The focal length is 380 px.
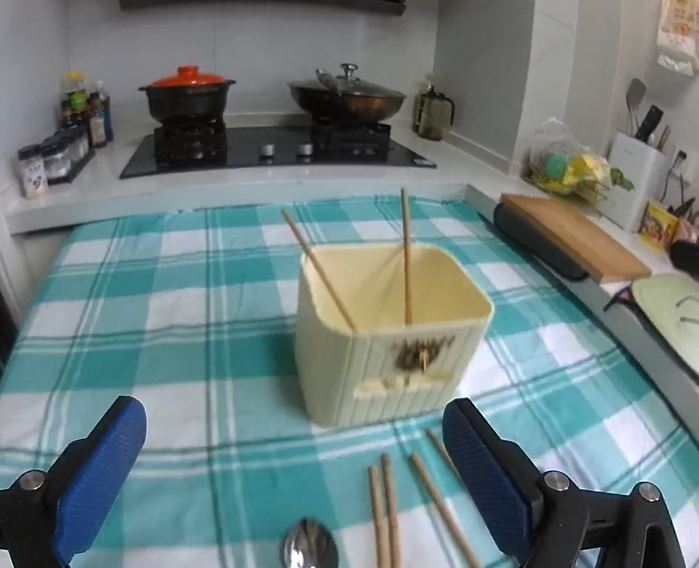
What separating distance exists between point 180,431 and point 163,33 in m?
1.150

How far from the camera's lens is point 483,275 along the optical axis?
0.618 m

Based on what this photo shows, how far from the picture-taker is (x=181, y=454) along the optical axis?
0.287 metres

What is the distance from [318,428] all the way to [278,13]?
1.196 m

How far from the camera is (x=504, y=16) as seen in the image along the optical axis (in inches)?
32.85

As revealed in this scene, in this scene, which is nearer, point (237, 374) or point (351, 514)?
point (351, 514)

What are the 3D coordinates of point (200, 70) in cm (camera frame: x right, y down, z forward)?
(-44.3, -68.6, 98.7)

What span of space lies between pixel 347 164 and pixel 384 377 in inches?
24.90

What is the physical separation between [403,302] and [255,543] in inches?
11.81

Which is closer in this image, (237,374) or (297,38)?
(237,374)

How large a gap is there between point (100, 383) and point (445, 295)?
1.258ft

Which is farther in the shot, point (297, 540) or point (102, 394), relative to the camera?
point (102, 394)

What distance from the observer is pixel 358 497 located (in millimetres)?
284

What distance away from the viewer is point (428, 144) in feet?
3.771

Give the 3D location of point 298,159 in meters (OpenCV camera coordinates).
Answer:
(-0.110, -0.286, 0.826)

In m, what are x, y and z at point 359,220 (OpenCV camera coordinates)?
(0.021, -0.123, 0.726)

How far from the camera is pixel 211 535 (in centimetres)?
23.2

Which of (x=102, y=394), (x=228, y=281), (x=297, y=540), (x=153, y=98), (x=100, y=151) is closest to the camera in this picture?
(x=297, y=540)

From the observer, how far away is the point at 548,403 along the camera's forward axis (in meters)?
0.397

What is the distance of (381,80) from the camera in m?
1.207

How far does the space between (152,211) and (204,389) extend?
44.3 cm

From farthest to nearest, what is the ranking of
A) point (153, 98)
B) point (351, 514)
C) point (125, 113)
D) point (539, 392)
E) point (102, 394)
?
point (125, 113) > point (153, 98) > point (539, 392) > point (102, 394) > point (351, 514)

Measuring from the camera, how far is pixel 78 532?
0.054 metres
